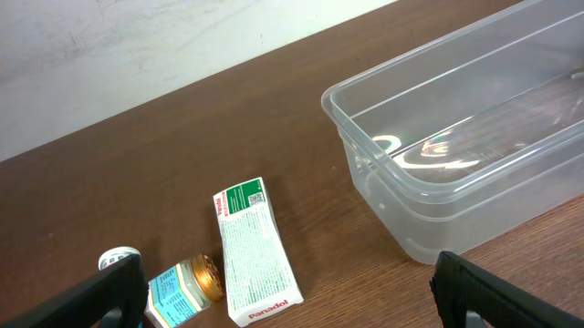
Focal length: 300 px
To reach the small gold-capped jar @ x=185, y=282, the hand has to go left.
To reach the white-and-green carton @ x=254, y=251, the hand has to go left.
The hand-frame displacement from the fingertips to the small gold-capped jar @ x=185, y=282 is 0.076 m left, 0.096 m down and 0.080 m forward.
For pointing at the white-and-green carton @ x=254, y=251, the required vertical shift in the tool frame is down.
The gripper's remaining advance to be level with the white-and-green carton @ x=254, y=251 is 0.104 m.
